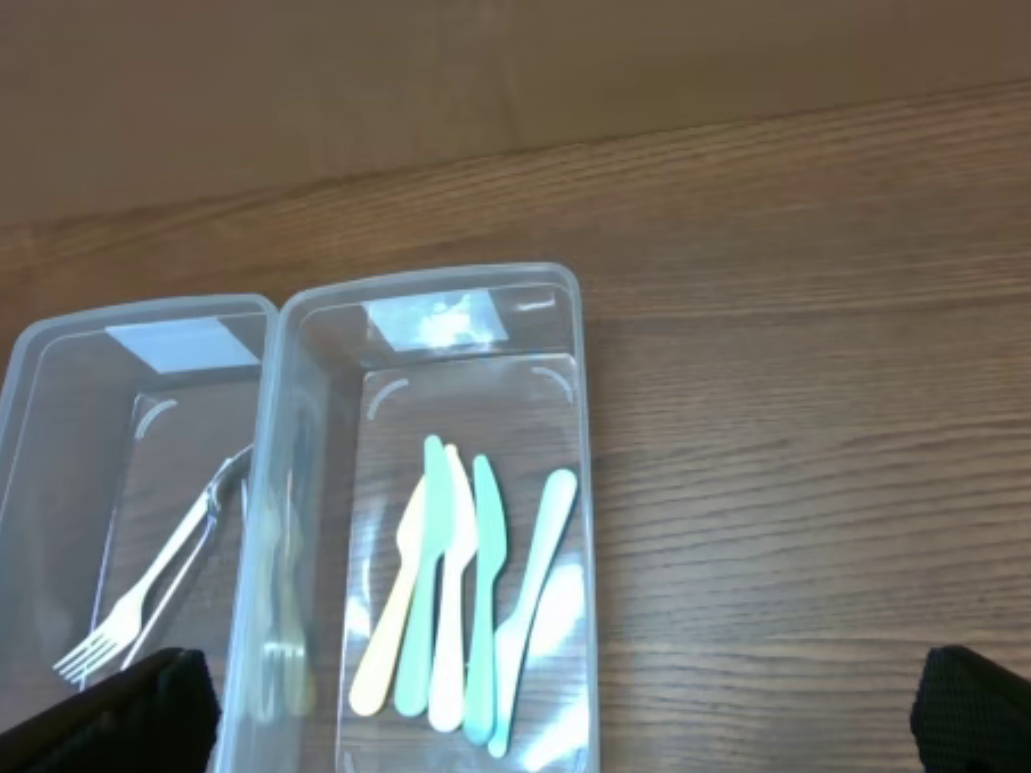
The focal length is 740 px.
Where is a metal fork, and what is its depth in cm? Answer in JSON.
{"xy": [112, 637], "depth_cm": 49.6}
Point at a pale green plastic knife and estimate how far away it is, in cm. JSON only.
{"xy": [416, 657], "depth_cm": 45.3}
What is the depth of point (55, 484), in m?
0.49
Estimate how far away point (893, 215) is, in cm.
51.7
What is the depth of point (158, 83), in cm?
51.4
